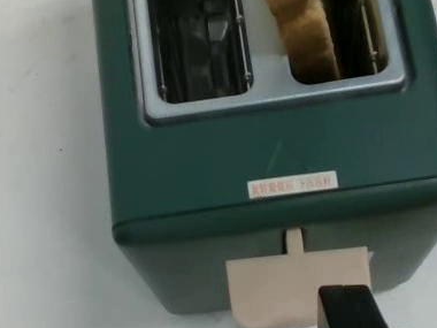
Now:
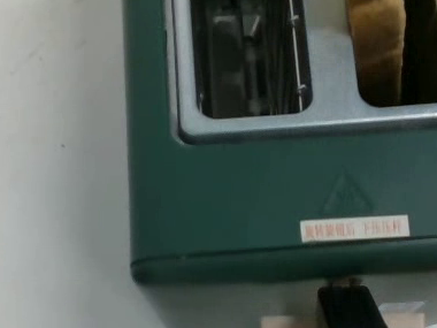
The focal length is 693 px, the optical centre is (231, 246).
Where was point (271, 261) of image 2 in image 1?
[227, 217]
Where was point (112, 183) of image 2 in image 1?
[105, 180]
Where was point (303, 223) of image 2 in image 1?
[249, 183]
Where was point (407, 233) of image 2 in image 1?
[336, 185]
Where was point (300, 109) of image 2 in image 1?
[246, 91]
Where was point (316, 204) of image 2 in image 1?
[261, 167]
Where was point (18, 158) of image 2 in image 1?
[21, 164]
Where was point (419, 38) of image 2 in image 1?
[350, 27]
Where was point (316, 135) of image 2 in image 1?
[258, 110]
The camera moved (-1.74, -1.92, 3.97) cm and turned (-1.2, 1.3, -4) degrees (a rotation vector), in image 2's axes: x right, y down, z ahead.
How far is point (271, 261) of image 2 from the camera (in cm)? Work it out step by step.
Same point in image 1: (227, 217)
Lens distortion: small
Without the rotation = (227, 217) rotated by (1.2, -1.3, 4) degrees = (214, 202)
Disparity in y = 202 - 261 = -59 px
Pixels from centre = 202 - 246 = -44 px
Depth = (focal length * move down - pixels from centre * move ahead) / disparity = (693 * (-1.92) - (-44) * 3.97) / (-59) = (-1330.56 - (-174.68)) / (-59) = -1155.88 / (-59) = 19.6 cm
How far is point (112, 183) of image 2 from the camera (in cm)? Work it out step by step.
Same point in image 1: (105, 180)
Lens distortion: small
Without the rotation = (105, 180) rotated by (1.2, -1.3, 4) degrees = (94, 156)
Disparity in y = 156 - 183 = -27 px
Pixels from centre = 156 - 246 = -90 px
Depth = (focal length * move down - pixels from centre * move ahead) / disparity = (693 * (-1.92) - (-90) * 3.97) / (-27) = (-1330.56 - (-357.3)) / (-27) = -973.26 / (-27) = 36.0 cm
